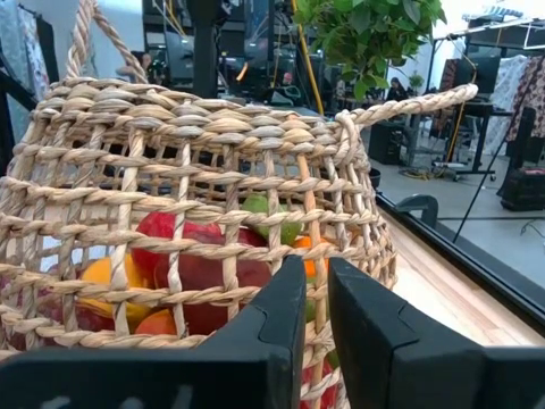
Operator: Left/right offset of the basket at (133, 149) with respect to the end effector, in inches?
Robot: Left 3.5 in.
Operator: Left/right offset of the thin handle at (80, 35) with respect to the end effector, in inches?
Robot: Left 7.0 in.
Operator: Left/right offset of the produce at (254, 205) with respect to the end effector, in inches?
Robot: Left 1.1 in.
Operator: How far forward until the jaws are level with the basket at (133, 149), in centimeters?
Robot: 8.9 cm.
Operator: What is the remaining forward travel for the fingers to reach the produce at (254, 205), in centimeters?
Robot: 9.3 cm.
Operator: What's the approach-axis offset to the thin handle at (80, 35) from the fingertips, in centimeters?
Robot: 23.0 cm.
